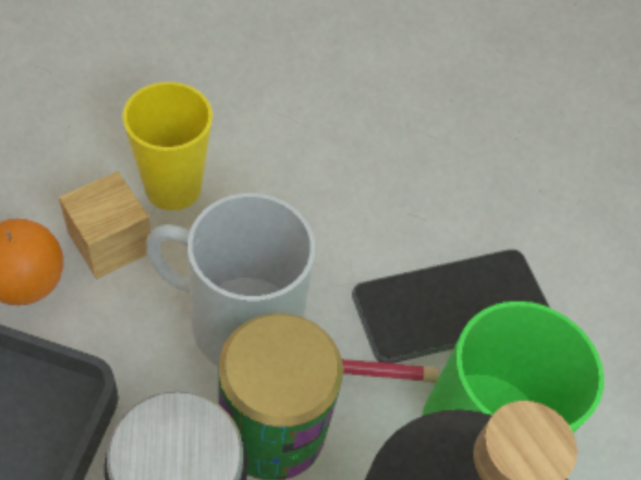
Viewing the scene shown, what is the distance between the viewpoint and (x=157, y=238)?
587mm

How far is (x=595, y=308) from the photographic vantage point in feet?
2.27

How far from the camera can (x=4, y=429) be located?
586 mm

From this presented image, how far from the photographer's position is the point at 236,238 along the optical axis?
62.1 centimetres

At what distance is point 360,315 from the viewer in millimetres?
660

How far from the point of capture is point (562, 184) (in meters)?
0.75

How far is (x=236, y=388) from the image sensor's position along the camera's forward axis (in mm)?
506
